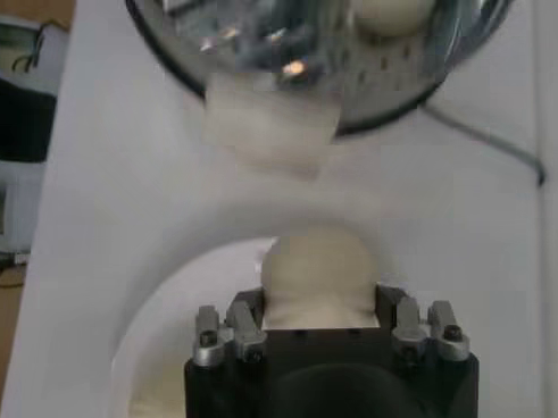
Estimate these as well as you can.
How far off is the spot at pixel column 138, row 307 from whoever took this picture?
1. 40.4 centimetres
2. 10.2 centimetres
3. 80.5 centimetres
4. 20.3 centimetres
1. 40.4 centimetres
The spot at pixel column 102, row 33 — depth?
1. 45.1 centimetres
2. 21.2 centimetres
1. 45.1 centimetres
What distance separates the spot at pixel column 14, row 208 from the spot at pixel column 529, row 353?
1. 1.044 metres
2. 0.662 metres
1. 1.044 metres
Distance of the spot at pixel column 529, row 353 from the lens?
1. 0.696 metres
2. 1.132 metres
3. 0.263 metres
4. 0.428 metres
4. 0.428 metres
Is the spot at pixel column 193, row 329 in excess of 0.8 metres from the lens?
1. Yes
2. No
2. No
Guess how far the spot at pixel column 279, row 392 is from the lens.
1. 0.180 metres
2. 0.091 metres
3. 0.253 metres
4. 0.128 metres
4. 0.128 metres
